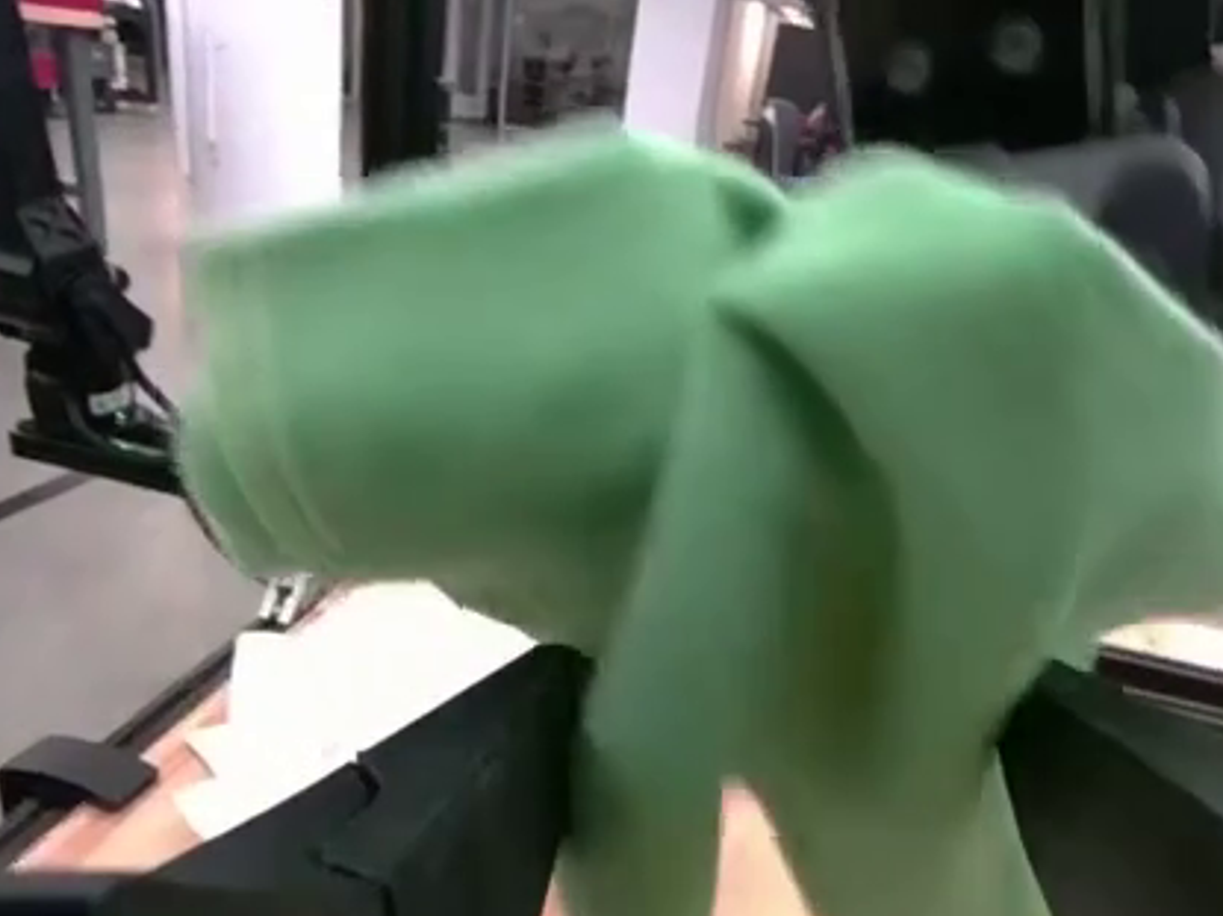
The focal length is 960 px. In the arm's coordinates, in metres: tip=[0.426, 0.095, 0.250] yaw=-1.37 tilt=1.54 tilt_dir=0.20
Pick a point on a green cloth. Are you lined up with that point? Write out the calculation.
Green cloth: pixel (806, 443)
Spot straight below the gripper: (791, 685)
Gap right in the picture ≈ -0.006 m
Gap up in the picture ≈ -0.012 m (as if seen from straight overhead; perspective puts the point's pixel above the landing spot)
Picture right, in the arm's axes = (cos(yaw), sin(yaw)) = (cos(-1.37), sin(-1.37)) = (0.199, -0.980)
Picture up, in the arm's axes = (-sin(yaw), cos(yaw)) = (0.980, 0.199)
Move = gap right × picture right + gap up × picture up = -0.006 × (0.199, -0.980) + (-0.012) × (0.980, 0.199) = (-0.013, 0.003) m
Goal = tip + move = (0.426, 0.095) + (-0.013, 0.003) = (0.413, 0.098) m
Length of the move = √((-0.013)² + 0.003²) = 0.013 m
Lined up (within 0.02 m)? 0.013 < 0.02, so yes
